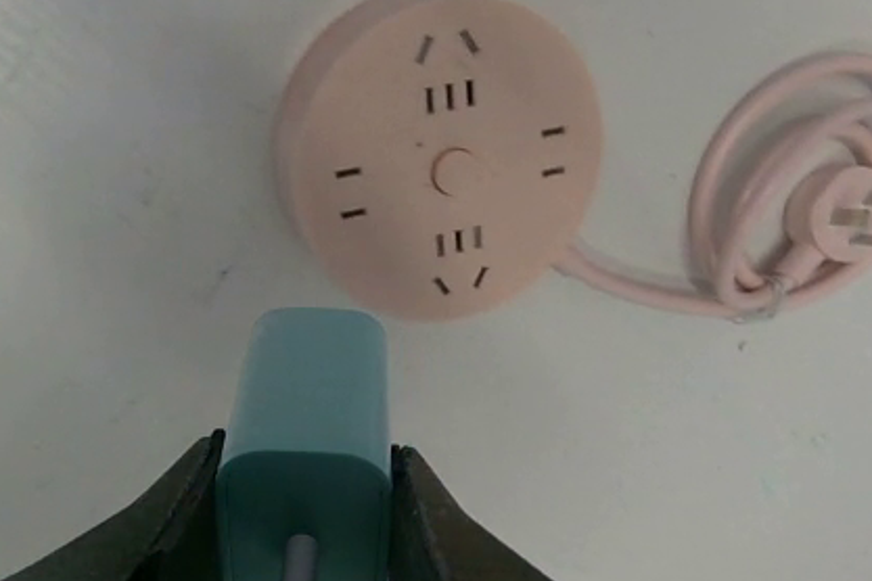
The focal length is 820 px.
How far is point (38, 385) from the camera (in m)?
0.28
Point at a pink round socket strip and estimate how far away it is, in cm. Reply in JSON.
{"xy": [440, 136], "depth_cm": 24.3}
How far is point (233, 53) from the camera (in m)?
0.24
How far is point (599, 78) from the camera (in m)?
0.28
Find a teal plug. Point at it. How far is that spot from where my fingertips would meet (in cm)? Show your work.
Where the fingertips would meet: pixel (313, 460), depth ≈ 14.9 cm
Teal plug: pixel (304, 471), depth ≈ 12.8 cm
Forward = object depth - fingertip depth = 12.8 - 14.9 = -2.1 cm
Right of the fingertips ≈ -0.1 cm
Down from the fingertips ≈ -0.1 cm
Distance = √(forward² + right² + down²) = √((-2.1)² + (-0.1)² + (-0.1)²) = 2.1 cm
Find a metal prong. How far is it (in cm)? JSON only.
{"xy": [843, 216], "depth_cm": 30.6}
